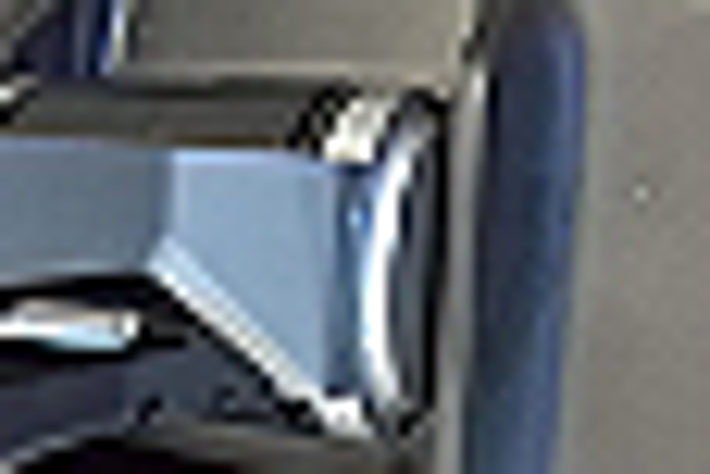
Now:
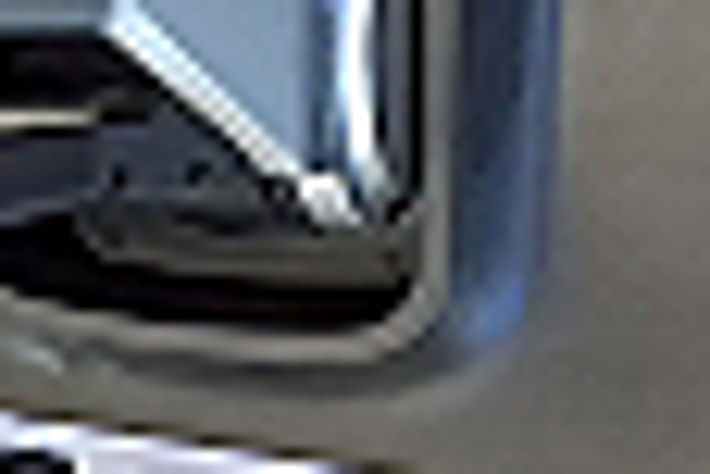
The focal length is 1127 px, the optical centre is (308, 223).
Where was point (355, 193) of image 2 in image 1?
[367, 406]
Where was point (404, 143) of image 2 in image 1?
[418, 361]
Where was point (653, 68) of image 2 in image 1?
[663, 306]
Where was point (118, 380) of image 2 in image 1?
out of view
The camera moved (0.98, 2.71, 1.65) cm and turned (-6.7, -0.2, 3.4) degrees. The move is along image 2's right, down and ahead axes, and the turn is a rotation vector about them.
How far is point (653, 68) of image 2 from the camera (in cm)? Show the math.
Same point in image 1: (663, 306)
Lens distortion: small
With the camera's turn undone = (663, 306) rotated by (6.7, 0.2, -3.4) degrees = (667, 153)
Disparity in y = 153 - 68 = 85 px
Pixels from centre = 153 - 223 = -70 px
Depth = (focal length * move down - pixels from centre * move ahead) / disparity = (1127 * 2.71 - (-70) * 1.65) / 85 = (3054.17 - (-115.5)) / 85 = 3169.67 / 85 = 37.3 cm
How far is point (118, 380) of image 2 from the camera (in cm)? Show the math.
Same point in image 1: out of view, so can't triangulate
Depth ~ 46.5 cm
